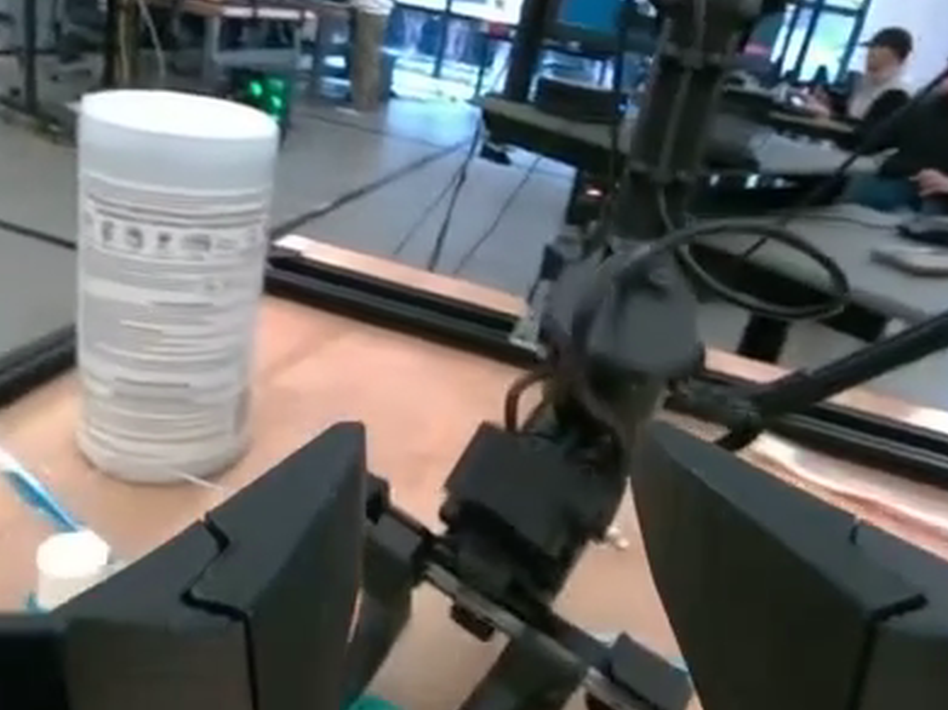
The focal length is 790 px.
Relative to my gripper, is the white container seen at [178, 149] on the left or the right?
That's left.
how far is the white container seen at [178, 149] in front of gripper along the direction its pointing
That'd be 297 millimetres.
